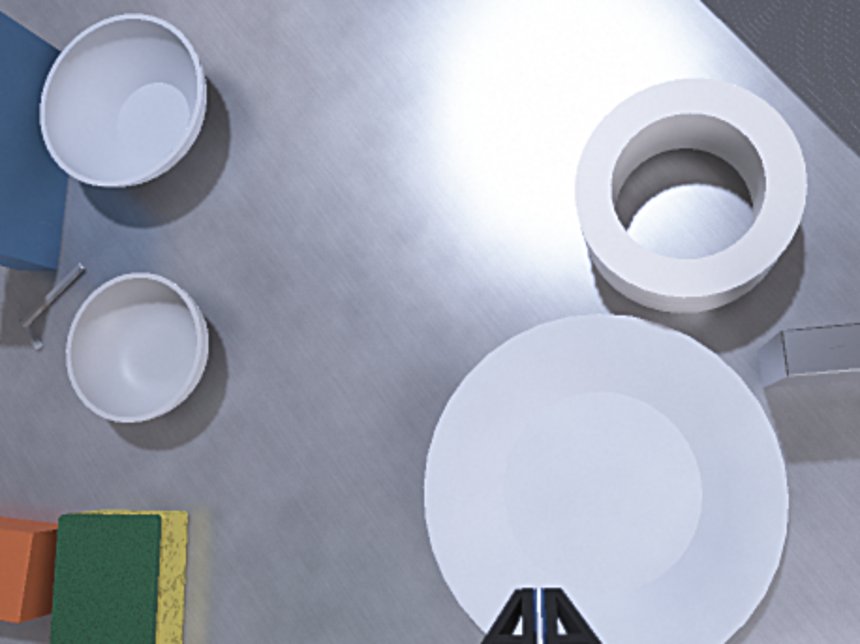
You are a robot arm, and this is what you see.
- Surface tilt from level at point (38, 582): 90 deg
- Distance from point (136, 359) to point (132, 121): 158 mm
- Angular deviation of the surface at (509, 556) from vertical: 67 deg
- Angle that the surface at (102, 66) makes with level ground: 49 deg
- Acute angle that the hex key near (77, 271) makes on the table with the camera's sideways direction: 42 deg
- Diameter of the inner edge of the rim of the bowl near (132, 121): 104 mm
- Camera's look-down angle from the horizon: 72 deg
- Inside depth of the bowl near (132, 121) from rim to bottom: 32 mm
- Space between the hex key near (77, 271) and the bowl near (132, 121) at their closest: 57 mm
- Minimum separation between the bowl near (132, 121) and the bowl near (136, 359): 54 mm
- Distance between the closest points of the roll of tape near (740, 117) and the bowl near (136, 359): 224 mm
